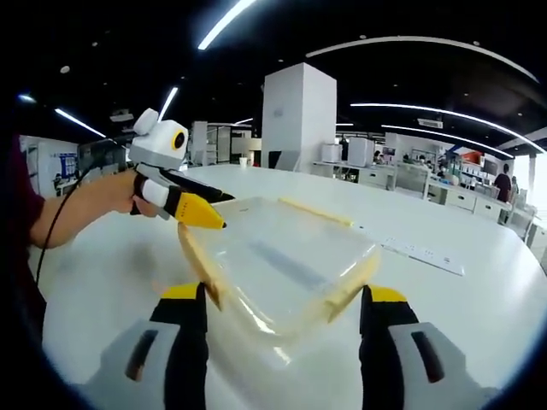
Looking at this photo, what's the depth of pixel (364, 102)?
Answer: 419cm
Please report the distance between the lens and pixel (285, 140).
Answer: 297cm
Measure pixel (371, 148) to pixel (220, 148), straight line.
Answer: 607cm
